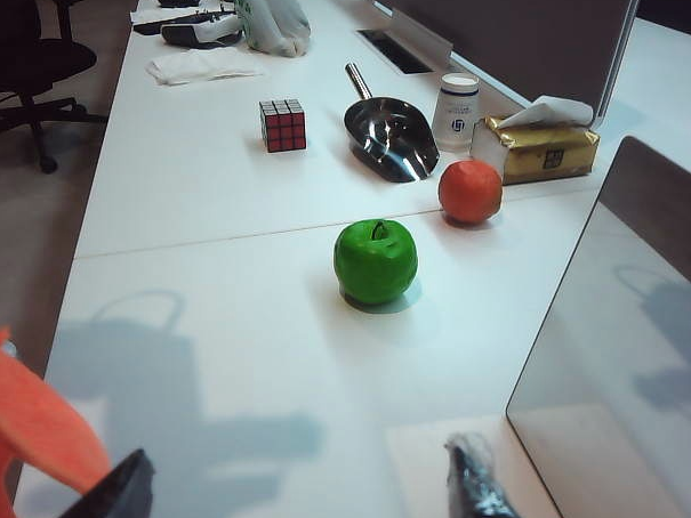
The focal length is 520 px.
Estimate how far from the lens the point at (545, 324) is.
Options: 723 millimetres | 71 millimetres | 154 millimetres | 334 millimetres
334 millimetres
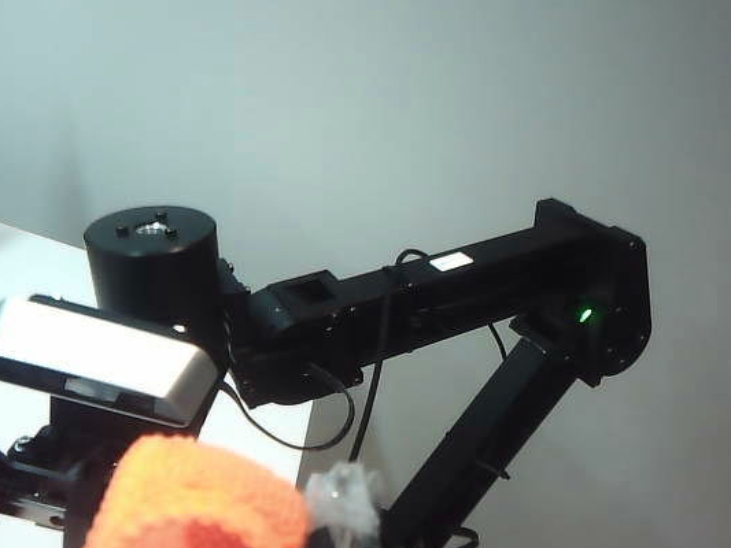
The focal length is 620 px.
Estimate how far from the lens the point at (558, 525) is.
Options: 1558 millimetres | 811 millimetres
1558 millimetres
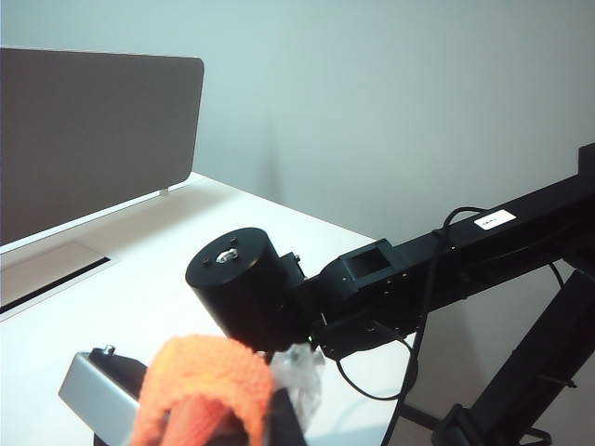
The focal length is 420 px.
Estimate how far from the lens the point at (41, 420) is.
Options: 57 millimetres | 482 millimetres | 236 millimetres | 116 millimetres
482 millimetres
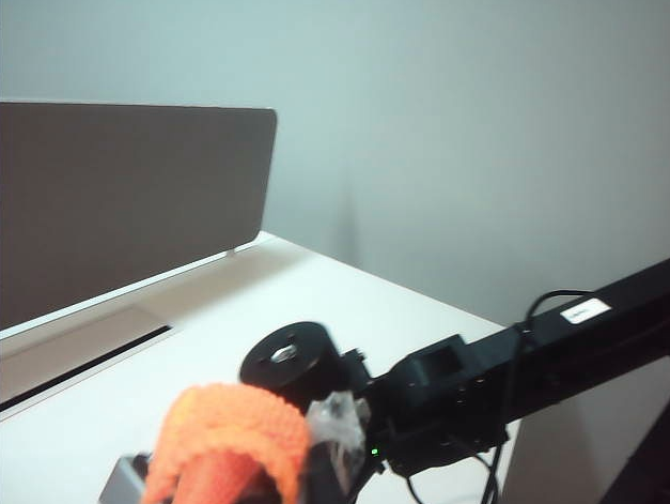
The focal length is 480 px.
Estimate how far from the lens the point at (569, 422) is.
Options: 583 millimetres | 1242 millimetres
1242 millimetres
